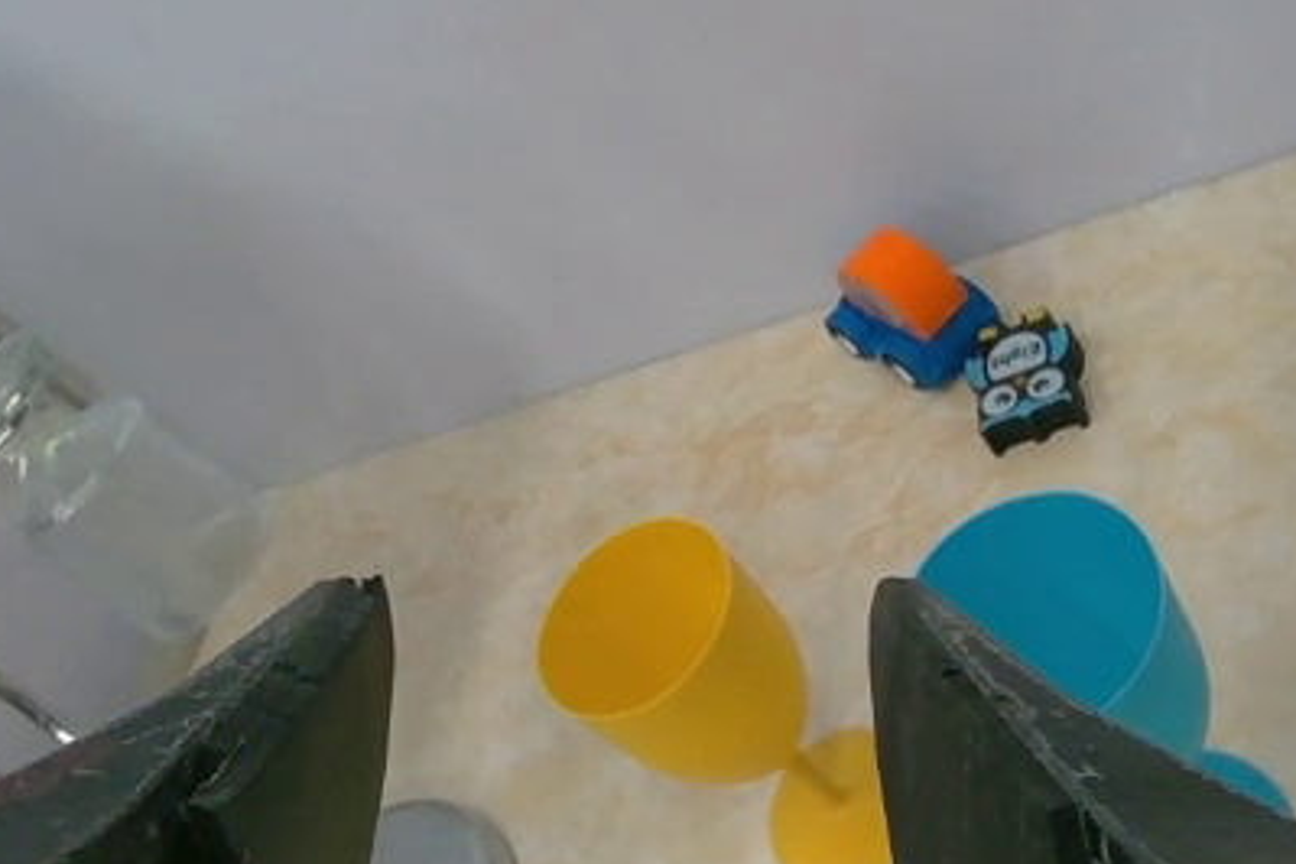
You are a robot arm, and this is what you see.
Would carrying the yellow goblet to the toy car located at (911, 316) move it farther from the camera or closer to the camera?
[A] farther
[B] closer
[A]
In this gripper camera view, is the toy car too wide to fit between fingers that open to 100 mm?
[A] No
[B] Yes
[A]
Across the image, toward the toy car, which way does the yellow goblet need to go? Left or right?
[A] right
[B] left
[A]
